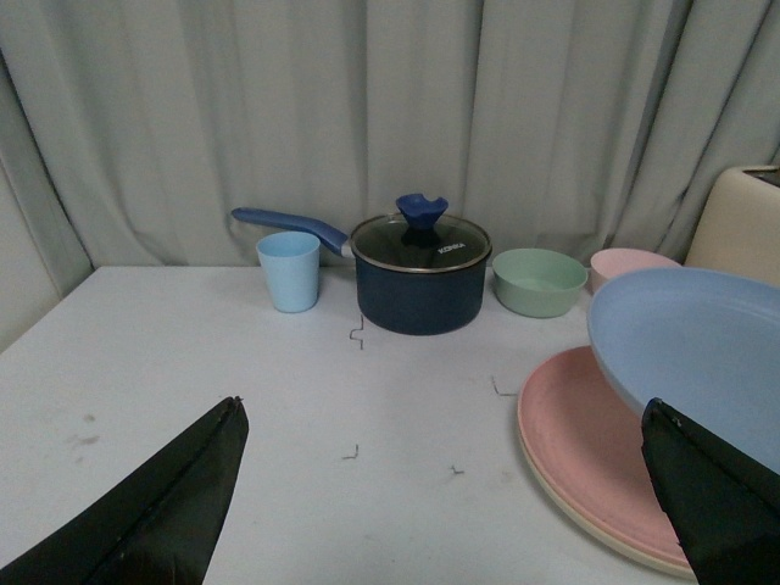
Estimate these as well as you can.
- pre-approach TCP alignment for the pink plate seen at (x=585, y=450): Right 15.5 cm, down 24.2 cm.
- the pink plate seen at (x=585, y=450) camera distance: 40.4 cm.
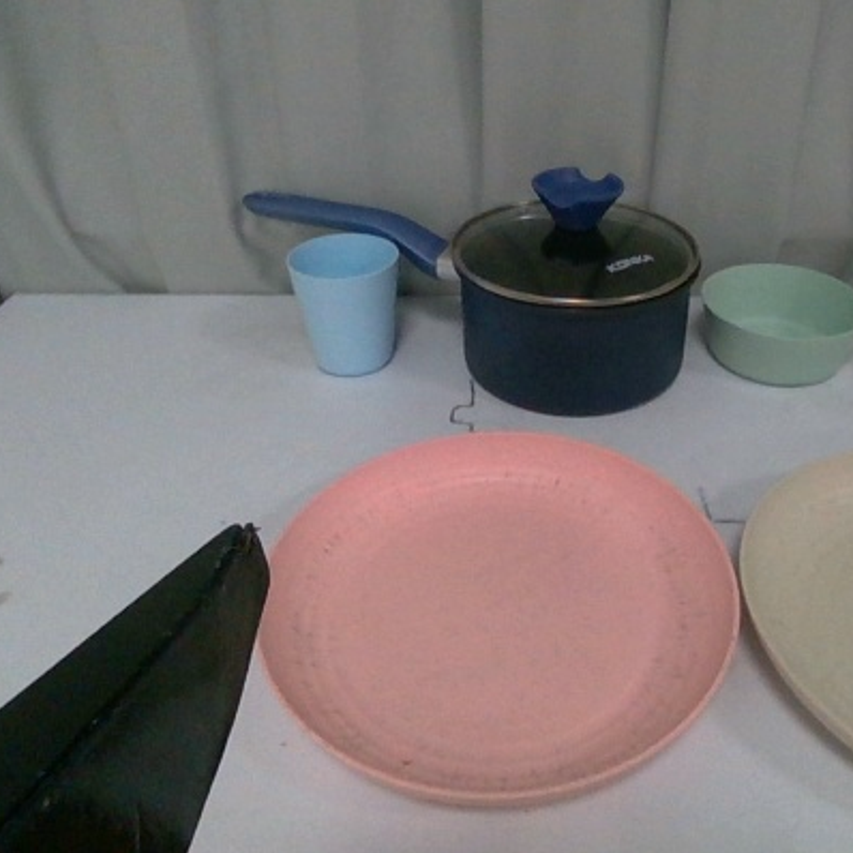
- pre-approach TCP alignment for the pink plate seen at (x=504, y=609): Left 1.5 cm, down 25.5 cm.
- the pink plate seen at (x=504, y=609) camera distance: 42.7 cm.
